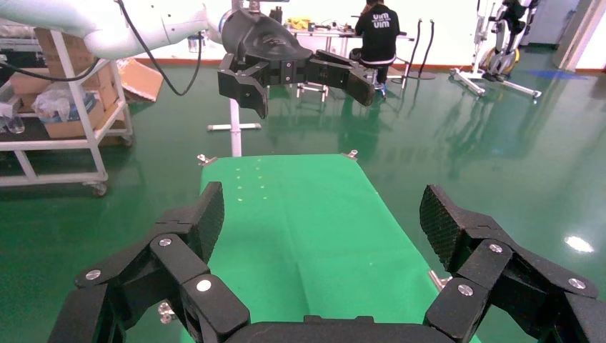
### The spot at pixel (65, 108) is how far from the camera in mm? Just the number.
1497

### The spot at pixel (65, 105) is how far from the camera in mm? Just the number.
1494

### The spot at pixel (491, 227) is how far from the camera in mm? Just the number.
112

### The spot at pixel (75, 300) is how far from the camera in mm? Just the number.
77

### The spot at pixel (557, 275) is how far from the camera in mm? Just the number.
88

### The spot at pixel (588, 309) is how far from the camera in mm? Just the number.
76

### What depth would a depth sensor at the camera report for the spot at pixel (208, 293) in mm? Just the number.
80

